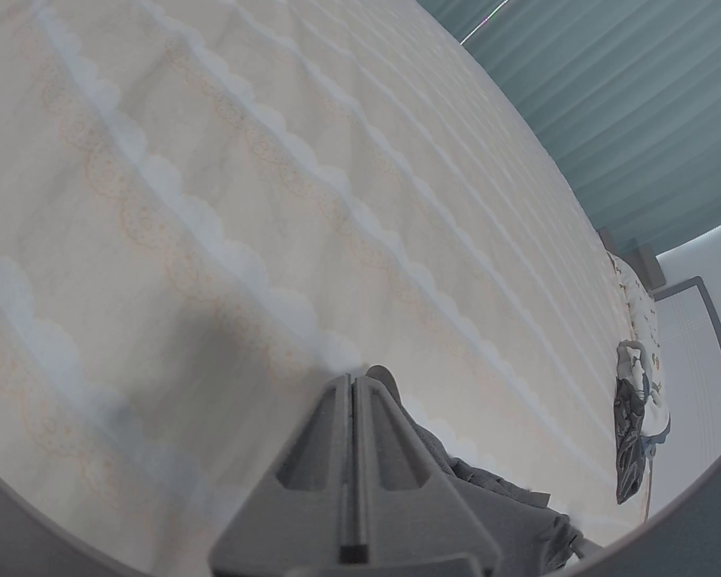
The picture puts the surface at (237,229) at a depth of 11 centimetres.
From the viewpoint of this photo, the surface at (534,40) is 79 centimetres away.
Of the surface at (499,352) and the surface at (344,211), the camera is farther from the surface at (499,352).
Comparing the surface at (199,420) with the surface at (419,228), the nearer to the camera is the surface at (199,420).
The scene depth at the surface at (398,340) is 15 centimetres.
The estimated distance from the surface at (237,229) to the surface at (419,228) is 13 centimetres.
